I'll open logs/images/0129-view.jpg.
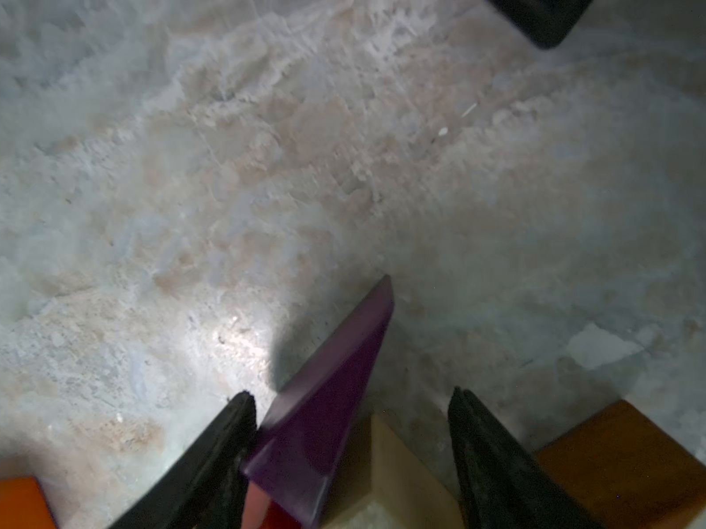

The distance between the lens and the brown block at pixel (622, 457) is 8.6 cm.
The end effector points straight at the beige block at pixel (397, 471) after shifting 1.4 cm to the right and 0.3 cm down.
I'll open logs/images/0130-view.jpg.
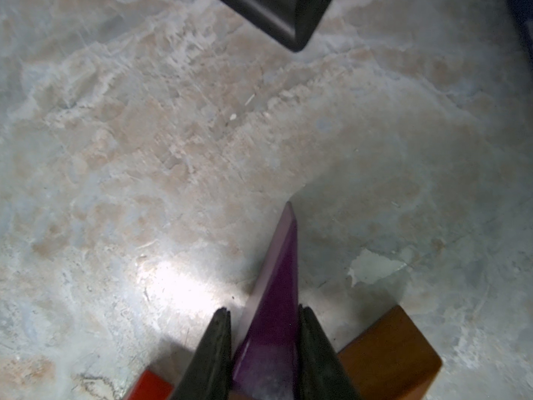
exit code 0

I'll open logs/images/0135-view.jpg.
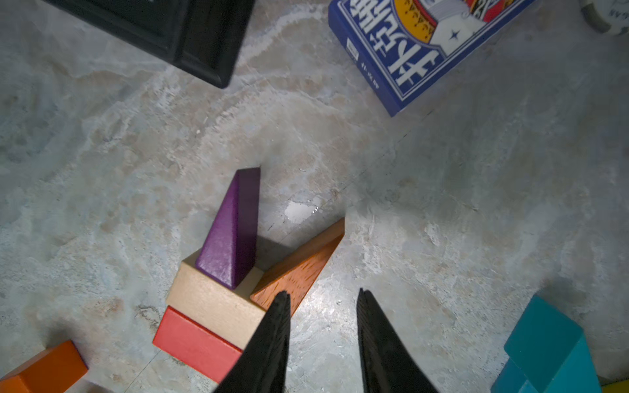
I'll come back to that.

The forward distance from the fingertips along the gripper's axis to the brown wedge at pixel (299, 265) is 3.0 cm.
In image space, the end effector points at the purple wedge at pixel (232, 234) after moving up.
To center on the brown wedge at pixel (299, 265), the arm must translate left.
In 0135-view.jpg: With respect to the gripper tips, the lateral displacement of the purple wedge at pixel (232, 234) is 5.0 cm to the left.
